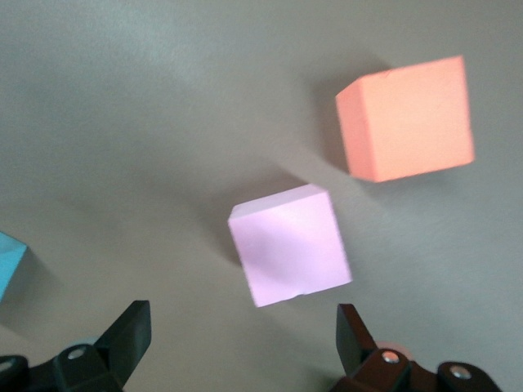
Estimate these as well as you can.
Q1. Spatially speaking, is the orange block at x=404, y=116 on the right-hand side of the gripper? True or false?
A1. true

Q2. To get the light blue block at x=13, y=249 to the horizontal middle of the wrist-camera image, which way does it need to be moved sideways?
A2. right

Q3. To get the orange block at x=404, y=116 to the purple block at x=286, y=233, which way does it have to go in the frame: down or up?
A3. down

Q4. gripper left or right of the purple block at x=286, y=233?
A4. left

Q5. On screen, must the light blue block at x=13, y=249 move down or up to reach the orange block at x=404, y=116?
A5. up

